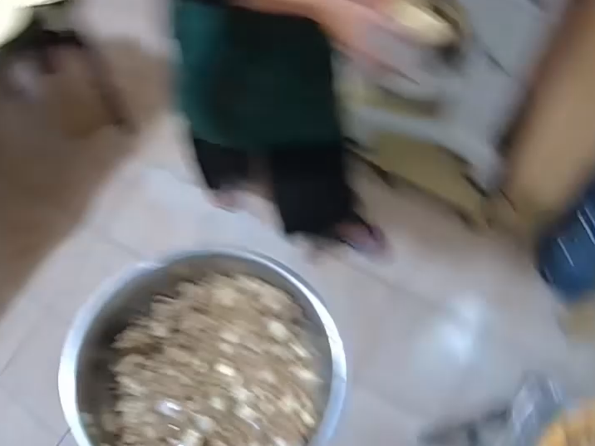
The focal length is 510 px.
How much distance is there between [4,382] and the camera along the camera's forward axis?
1.27 m

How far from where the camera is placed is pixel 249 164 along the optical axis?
4.202 feet

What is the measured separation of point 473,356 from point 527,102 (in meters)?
0.72

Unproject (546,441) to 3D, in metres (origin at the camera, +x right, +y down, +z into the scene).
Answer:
(0.326, 0.272, 0.552)

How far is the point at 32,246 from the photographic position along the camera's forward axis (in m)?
1.44

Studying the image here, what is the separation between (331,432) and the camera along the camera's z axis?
17.13 inches

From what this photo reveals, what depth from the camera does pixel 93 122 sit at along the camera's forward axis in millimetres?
1481

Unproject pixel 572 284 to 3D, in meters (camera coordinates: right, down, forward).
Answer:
(0.787, 0.171, 1.294)

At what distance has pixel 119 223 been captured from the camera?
1488 millimetres

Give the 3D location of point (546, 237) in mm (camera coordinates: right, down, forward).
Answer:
(713, 41, 1336)

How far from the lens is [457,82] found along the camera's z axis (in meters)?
1.29

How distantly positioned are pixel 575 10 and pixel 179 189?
1205 millimetres

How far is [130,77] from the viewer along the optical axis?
1.48m

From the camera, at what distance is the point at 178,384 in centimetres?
50.0
